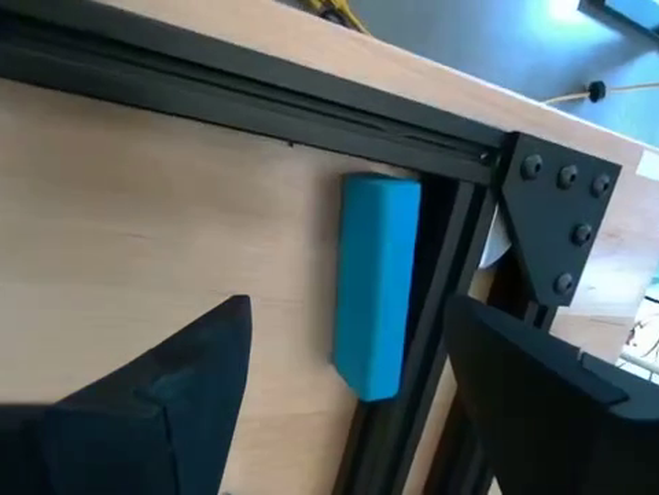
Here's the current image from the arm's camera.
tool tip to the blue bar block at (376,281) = 4 centimeters
